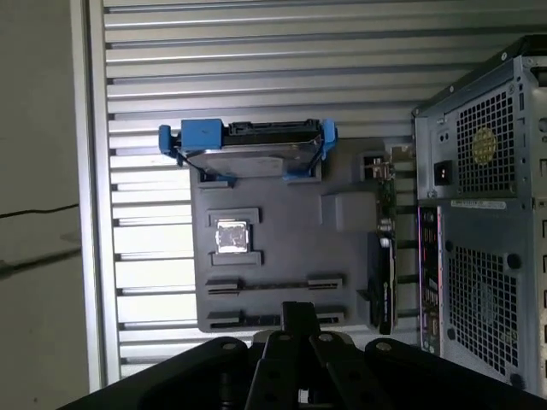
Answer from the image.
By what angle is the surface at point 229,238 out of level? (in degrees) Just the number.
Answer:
2
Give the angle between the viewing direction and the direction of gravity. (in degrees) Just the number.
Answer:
0
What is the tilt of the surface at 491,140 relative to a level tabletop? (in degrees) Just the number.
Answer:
90
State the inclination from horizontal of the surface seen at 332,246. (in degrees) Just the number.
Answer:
1
